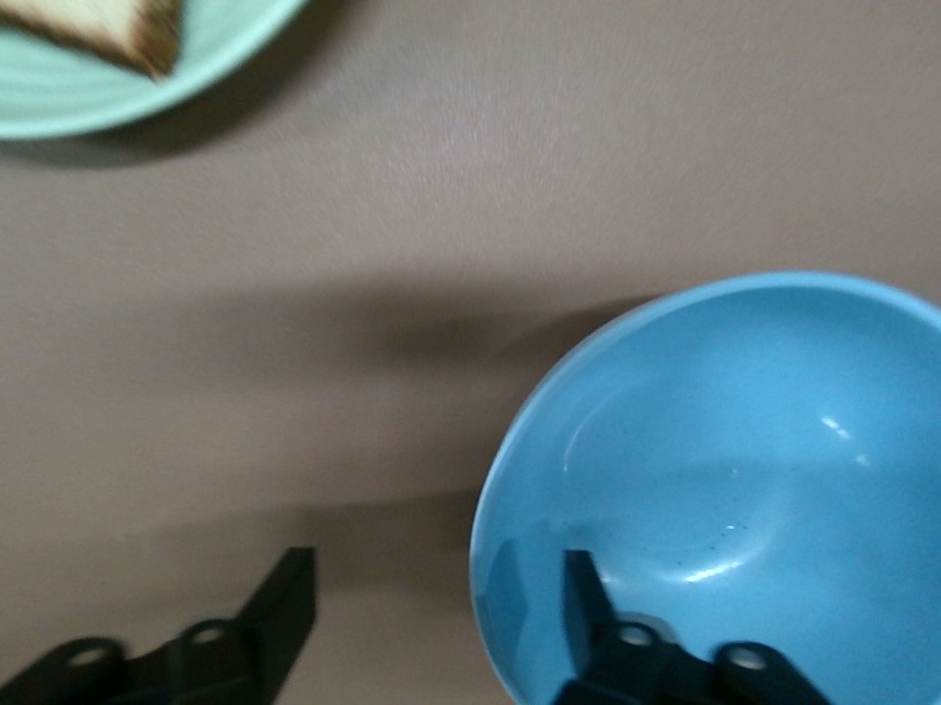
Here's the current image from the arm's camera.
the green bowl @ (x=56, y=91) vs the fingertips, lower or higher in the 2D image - Higher.
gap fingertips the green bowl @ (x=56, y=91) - 162 mm.
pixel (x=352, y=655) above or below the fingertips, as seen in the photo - Below.
